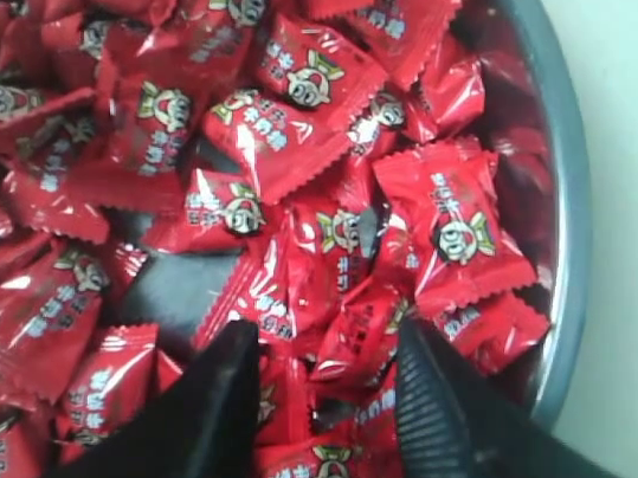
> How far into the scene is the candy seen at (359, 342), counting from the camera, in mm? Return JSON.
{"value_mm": 147}
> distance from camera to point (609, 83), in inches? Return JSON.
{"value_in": 7.0}
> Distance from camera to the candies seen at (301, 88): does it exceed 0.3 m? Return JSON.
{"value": false}
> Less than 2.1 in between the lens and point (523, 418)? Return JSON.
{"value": false}
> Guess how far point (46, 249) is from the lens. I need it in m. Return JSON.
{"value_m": 0.151}
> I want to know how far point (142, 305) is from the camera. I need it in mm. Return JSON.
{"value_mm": 161}
